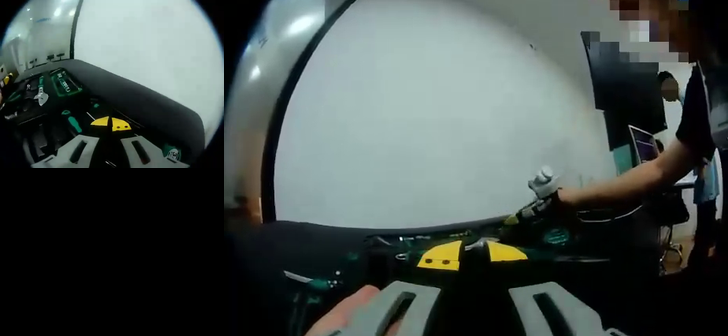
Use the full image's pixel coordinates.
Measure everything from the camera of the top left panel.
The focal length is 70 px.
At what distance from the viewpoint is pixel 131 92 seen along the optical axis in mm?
242

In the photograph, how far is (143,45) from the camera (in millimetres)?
284

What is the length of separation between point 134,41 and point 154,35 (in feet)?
0.346

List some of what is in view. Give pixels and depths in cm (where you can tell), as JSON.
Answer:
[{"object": "black toolbox", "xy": [140, 101], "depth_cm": 19.9}, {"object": "green-handled screwdriver", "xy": [72, 122], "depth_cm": 10.0}, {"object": "green-framed case", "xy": [65, 84], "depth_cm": 20.1}, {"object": "plain white wall", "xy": [147, 45], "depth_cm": 27.3}, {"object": "adjustable wrench", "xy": [42, 95]}, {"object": "green tape measure", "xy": [172, 152]}]

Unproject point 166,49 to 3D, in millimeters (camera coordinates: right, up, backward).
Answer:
(230, 141, -218)

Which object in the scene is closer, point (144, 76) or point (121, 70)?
point (144, 76)

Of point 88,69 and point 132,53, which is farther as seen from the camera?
point 88,69

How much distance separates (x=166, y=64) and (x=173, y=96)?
15.0 cm

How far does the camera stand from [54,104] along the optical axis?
0.396 feet

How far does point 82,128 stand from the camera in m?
0.094

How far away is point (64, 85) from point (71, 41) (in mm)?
786

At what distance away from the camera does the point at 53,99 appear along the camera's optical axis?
13.3 cm

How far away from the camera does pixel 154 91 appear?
11.42 inches

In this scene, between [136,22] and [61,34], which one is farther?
[61,34]

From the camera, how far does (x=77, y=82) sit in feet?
0.733

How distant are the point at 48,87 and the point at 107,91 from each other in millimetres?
191

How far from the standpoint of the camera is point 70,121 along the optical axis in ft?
0.330

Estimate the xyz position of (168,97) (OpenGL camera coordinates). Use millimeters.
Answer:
(263, -64, -265)
